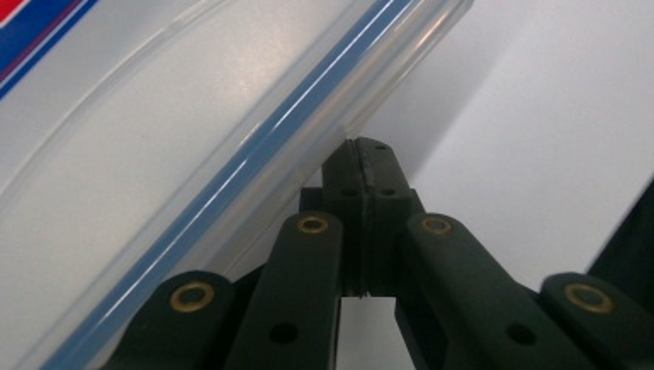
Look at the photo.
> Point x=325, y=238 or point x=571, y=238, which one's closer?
Point x=325, y=238 is nearer.
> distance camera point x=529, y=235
Close to 120 mm.
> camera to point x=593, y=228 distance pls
Close to 120 mm.
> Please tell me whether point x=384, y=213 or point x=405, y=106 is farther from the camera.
Farther: point x=405, y=106
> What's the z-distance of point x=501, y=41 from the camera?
127 mm, roughly.
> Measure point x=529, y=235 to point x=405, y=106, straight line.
roughly 58 mm
